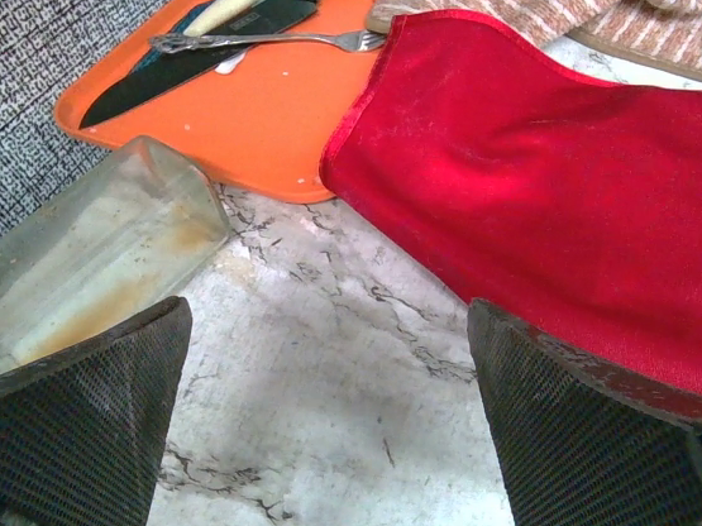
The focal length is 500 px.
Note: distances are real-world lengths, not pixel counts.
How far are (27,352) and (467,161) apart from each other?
22.8cm

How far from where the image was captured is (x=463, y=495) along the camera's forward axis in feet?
0.60

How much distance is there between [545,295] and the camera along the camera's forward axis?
20.0 cm

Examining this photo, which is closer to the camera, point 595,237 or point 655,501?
point 655,501

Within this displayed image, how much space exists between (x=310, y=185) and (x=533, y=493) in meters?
0.20

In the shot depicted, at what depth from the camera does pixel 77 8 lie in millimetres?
312

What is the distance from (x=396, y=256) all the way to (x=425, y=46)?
0.398 ft

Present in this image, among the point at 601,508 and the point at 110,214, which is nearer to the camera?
the point at 601,508

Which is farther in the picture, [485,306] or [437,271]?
[437,271]

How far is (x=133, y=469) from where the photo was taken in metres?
0.11

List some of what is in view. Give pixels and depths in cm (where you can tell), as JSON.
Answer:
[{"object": "clear container", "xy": [66, 266]}, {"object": "orange tray", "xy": [268, 108], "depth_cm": 31.2}, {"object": "knife", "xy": [203, 56], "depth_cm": 34.6}, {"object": "red cloth", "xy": [559, 183], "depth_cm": 23.4}]

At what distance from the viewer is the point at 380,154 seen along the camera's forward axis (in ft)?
0.80

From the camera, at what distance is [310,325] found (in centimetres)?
22.6

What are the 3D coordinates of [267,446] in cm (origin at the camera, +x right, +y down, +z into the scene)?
(-3.3, 7.3, 19.6)

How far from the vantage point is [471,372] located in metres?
0.21

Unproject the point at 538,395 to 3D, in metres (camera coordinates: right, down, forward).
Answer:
(0.036, 0.026, 0.098)

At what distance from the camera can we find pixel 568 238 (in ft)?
0.72

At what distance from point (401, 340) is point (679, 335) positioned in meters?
0.11
